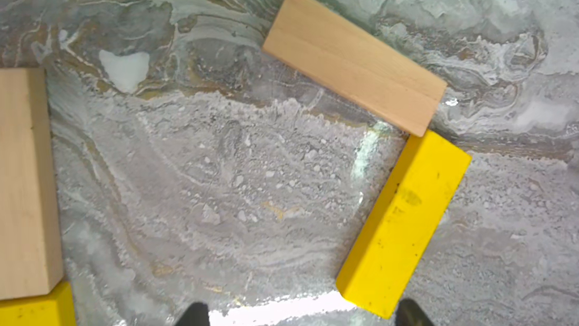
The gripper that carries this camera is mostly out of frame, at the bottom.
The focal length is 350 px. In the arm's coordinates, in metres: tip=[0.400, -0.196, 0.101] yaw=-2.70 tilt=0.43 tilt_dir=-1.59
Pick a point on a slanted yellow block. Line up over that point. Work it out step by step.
Slanted yellow block: at (404, 225)
Where the gripper would land: (269, 207)
Error right in the picture ≈ 0.067 m
Error up in the picture ≈ -0.008 m
Picture right, in the arm's axes = (cos(yaw), sin(yaw)) = (cos(-2.70), sin(-2.70)) = (-0.904, -0.427)
Picture up, in the arm's axes = (-sin(yaw), cos(yaw)) = (0.427, -0.904)
Move = error right × picture right + error up × picture up = 0.067 × (-0.904, -0.427) + (-0.008) × (0.427, -0.904) = (-0.064, -0.021) m
Goal = tip + move = (0.400, -0.196) + (-0.064, -0.021) = (0.336, -0.217) m
Distance to move = √((-0.064)² + (-0.021)²) = 0.067 m
Lined up before the move (within 0.02 m)? 0.067 ≥ 0.02, so no
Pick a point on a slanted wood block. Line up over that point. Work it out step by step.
Slanted wood block: at (354, 62)
Where the gripper would land: (269, 207)
Error right in the picture ≈ 0.040 m
Error up in the picture ≈ 0.068 m
Picture right, in the arm's axes = (cos(yaw), sin(yaw)) = (cos(-2.70), sin(-2.70)) = (-0.904, -0.427)
Picture up, in the arm's axes = (-sin(yaw), cos(yaw)) = (0.427, -0.904)
Move = error right × picture right + error up × picture up = 0.040 × (-0.904, -0.427) + 0.068 × (0.427, -0.904) = (-0.007, -0.079) m
Goal = tip + move = (0.400, -0.196) + (-0.007, -0.079) = (0.393, -0.275) m
Distance to move = √((-0.007)² + (-0.079)²) = 0.079 m
Lined up before the move (within 0.02 m)? 0.079 ≥ 0.02, so no
